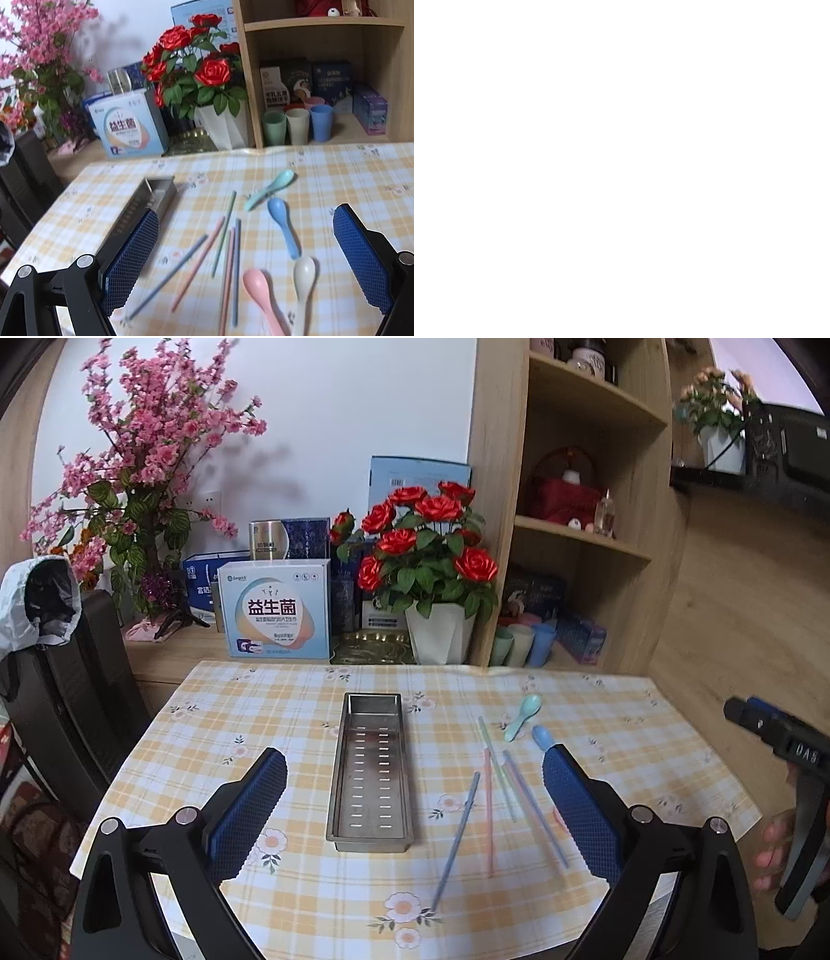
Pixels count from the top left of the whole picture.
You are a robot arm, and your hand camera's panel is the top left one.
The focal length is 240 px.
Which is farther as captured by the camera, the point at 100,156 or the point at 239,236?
the point at 100,156

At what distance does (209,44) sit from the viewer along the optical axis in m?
0.51

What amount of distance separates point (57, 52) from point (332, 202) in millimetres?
1249

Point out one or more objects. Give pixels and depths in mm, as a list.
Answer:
- pink spoon (265, 302): 312 mm
- white spoon (302, 294): 312 mm
- blue spoon (282, 226): 424 mm
- green spoon (271, 188): 520 mm

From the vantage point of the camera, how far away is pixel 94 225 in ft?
1.89

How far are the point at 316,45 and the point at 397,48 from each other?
35.8cm

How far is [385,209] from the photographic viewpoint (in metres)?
0.38

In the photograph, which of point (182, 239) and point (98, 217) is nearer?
point (182, 239)

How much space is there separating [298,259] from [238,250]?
11.0cm

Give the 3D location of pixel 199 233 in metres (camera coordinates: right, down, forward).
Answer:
(-0.018, 0.133, 0.484)

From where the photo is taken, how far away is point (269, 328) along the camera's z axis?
28.6 cm

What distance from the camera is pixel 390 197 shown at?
402 mm

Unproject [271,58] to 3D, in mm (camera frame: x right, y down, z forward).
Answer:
(232, -411, 818)

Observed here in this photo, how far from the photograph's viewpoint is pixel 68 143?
4.033ft

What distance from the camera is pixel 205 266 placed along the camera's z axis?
41.0cm

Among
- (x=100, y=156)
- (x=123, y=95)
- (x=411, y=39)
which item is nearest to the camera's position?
(x=411, y=39)

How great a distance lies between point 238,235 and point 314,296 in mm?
188

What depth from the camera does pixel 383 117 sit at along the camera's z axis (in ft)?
1.94
